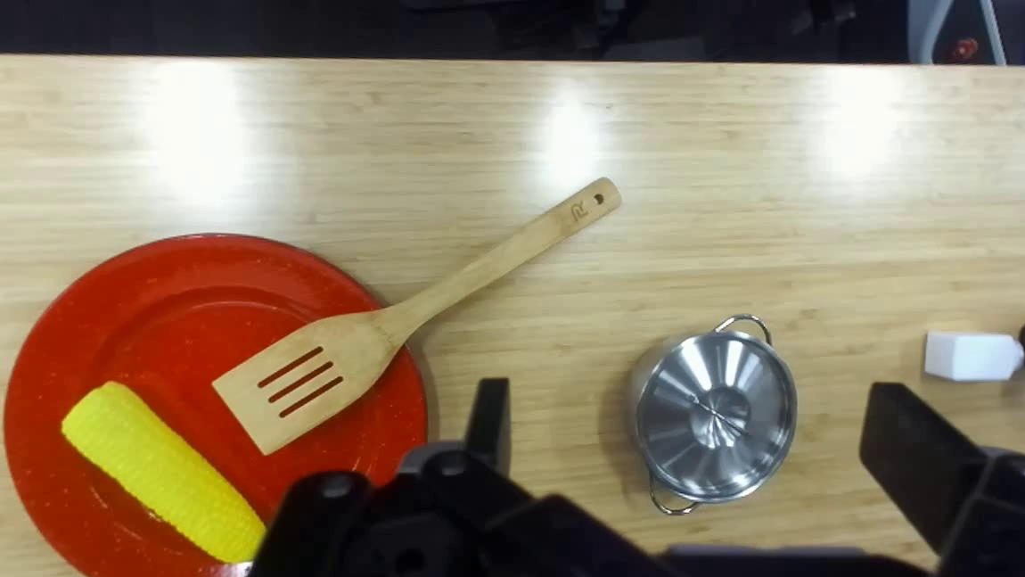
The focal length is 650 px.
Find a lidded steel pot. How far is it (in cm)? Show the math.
Pixel: (718, 420)
Endpoints: (633, 437), (795, 389)
Size in pixels = √((795 − 633)² + (437 − 389)²) = 169 px
True size ≈ 12.2 cm
Distance = focal length × true size ÷ size in pixels = 650 × 12.2 ÷ 169 = 46.9 cm
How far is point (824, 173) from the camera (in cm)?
51.1
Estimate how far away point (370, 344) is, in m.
0.43
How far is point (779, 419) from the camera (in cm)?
46.7
